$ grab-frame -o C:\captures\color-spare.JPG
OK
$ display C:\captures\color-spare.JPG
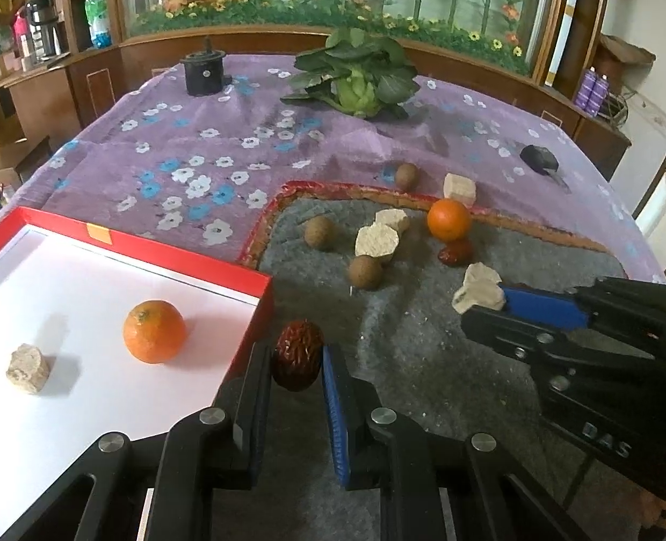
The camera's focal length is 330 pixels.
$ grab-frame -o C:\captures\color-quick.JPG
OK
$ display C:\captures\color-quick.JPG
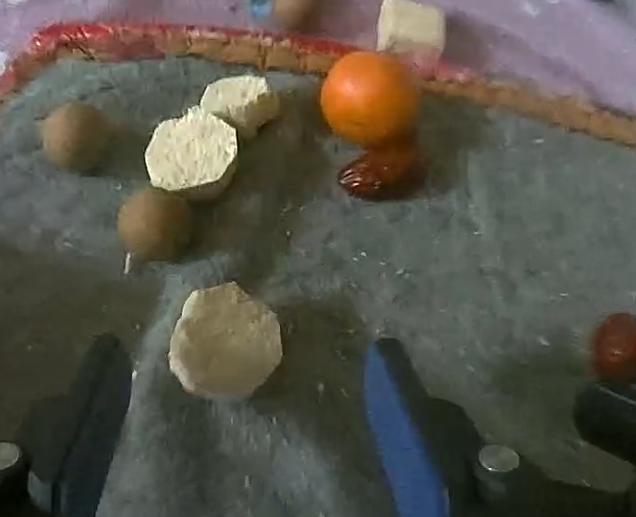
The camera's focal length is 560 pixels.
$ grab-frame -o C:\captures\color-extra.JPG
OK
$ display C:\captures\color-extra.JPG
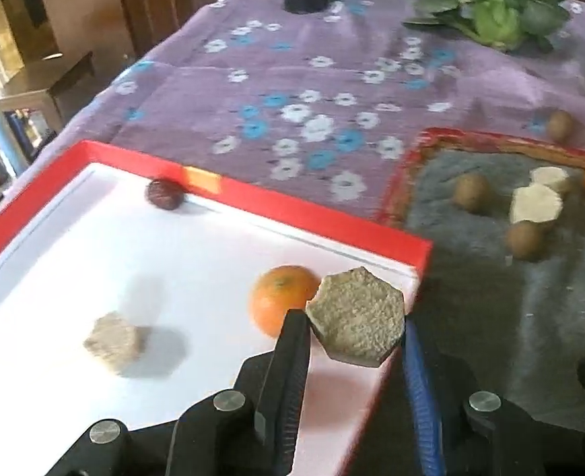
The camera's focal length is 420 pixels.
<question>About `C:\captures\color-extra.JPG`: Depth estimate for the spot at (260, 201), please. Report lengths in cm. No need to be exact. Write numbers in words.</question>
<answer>Twenty-three centimetres.</answer>
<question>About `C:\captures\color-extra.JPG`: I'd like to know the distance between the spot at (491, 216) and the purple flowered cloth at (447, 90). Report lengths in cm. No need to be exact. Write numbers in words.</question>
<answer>Fifteen centimetres.</answer>
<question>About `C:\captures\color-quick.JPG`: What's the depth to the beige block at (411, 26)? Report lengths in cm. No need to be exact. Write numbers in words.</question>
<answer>Twenty-three centimetres.</answer>
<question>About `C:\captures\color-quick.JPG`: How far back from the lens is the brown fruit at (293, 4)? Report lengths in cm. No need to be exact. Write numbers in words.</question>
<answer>Twenty-three centimetres.</answer>
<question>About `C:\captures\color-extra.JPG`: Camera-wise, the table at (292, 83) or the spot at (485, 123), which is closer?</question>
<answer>The spot at (485, 123).</answer>
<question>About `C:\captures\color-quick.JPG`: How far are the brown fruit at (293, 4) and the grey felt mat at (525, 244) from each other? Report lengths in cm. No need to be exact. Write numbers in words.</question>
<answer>Fourteen centimetres.</answer>
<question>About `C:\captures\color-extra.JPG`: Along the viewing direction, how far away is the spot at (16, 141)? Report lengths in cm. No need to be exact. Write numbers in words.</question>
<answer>One hundred thirty-three centimetres.</answer>
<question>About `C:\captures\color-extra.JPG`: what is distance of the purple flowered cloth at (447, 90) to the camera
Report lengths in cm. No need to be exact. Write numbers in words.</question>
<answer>Thirty-two centimetres.</answer>
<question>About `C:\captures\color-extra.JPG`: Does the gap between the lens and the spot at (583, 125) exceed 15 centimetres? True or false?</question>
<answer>True.</answer>
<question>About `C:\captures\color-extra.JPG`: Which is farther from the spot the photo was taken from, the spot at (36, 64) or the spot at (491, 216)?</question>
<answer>The spot at (36, 64).</answer>
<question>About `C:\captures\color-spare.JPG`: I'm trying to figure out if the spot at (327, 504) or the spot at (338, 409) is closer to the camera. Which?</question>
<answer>The spot at (338, 409).</answer>
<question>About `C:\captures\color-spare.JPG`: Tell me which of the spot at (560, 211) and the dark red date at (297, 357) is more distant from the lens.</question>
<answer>The spot at (560, 211).</answer>
